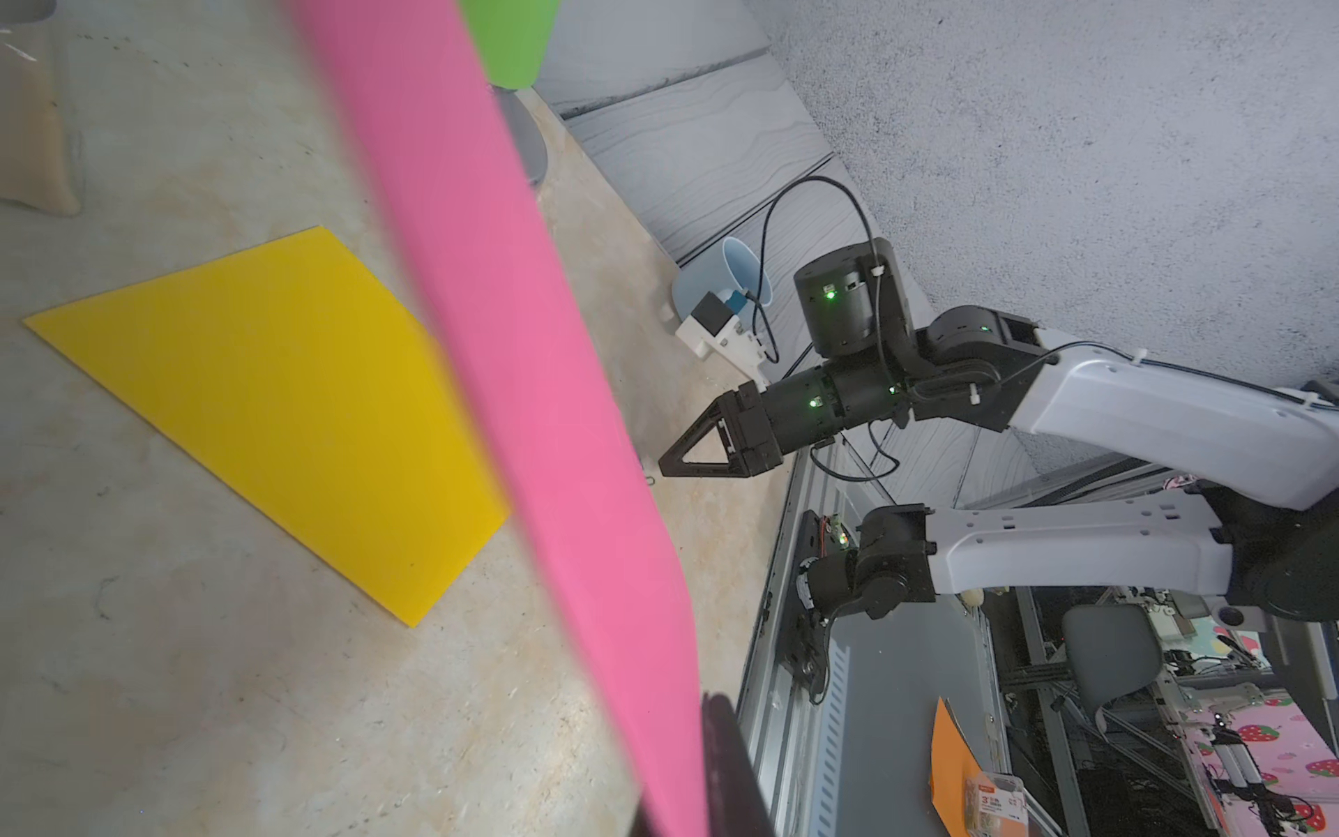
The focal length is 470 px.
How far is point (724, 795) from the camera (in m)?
0.067
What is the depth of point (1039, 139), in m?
0.491
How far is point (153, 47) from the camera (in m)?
0.278
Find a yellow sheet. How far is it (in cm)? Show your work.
Position in the image: (267, 356)
Opposite edges: (219, 477), (376, 280)
Apparent size = √((376 − 219)² + (477 − 280)²) = 252 px
Actual size ≈ 14.6 cm
Distance from the camera = focal length × actual size / apparent size = 470 × 14.6 / 252 = 27.2 cm
